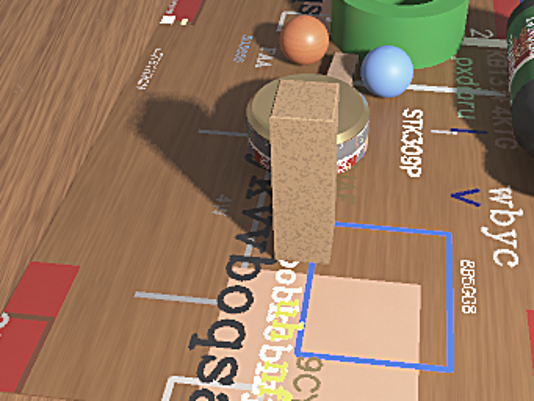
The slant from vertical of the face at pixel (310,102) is 90°.
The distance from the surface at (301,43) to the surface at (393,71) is 3.2 inches.
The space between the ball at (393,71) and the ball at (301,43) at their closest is 1.5 inches.
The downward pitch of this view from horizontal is 43°.
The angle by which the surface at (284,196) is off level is 90°.
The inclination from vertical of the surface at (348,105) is 90°.
